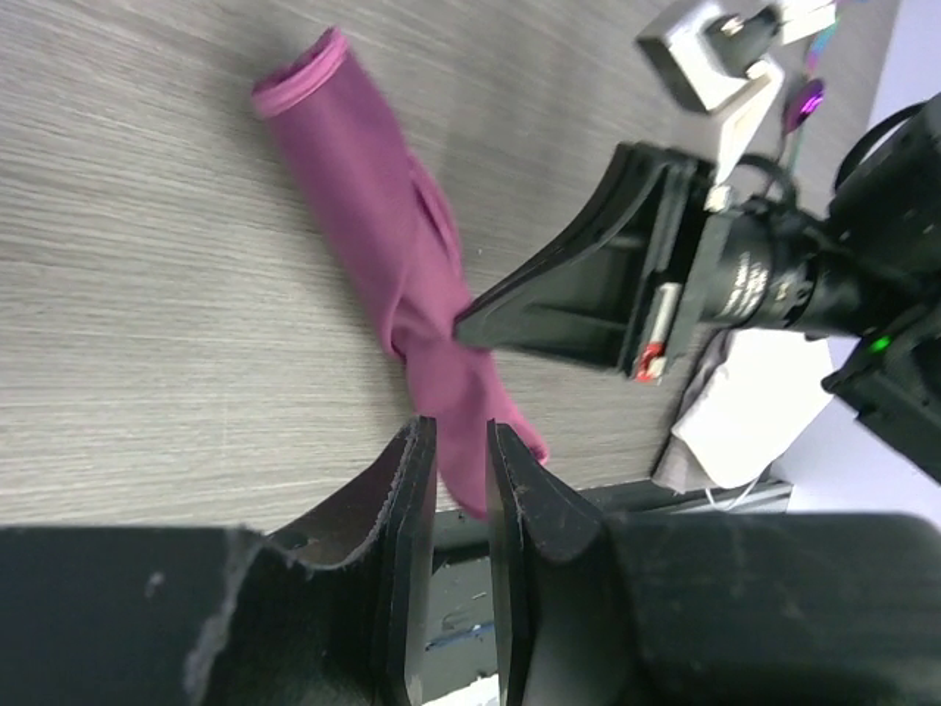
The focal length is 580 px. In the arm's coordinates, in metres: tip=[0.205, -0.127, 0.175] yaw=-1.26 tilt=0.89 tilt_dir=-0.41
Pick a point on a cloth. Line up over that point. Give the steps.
Cloth: pixel (380, 209)
Where the gripper would land: (239, 325)
Error right in the picture ~ 0.042 m
Error up in the picture ~ 0.054 m
Picture right, in the arm's axes = (cos(yaw), sin(yaw)) = (cos(-1.26), sin(-1.26)) = (0.306, -0.952)
Picture up, in the arm's axes = (-sin(yaw), cos(yaw)) = (0.952, 0.306)
Move = error right * picture right + error up * picture up = 0.042 * (0.306, -0.952) + 0.054 * (0.952, 0.306) = (0.064, -0.023) m
Goal = tip + move = (0.205, -0.127) + (0.064, -0.023) = (0.269, -0.150) m
Length of the move = sqrt(0.064**2 + (-0.023)**2) = 0.068 m
Lined up before moving (within 0.02 m)? 0.068 >= 0.02, so no
